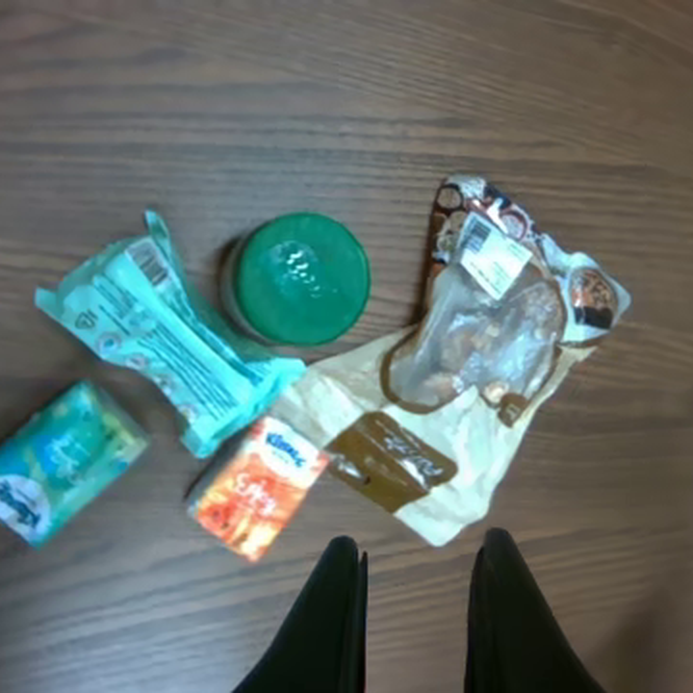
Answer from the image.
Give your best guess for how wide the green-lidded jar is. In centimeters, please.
6.9
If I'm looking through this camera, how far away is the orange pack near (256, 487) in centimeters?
35.7
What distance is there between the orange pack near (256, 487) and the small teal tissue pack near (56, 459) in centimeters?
10.4
